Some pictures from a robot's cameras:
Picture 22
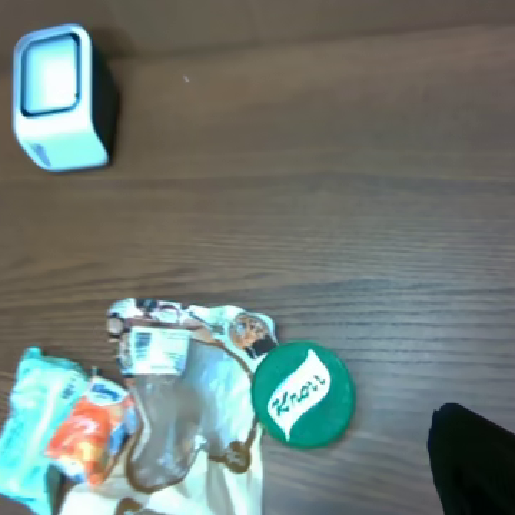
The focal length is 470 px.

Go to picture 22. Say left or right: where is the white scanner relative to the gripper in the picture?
Left.
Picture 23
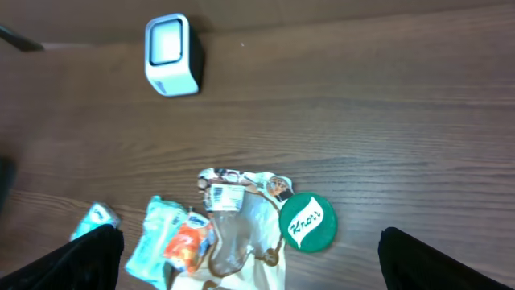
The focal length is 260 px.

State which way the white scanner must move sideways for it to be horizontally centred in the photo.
Right.
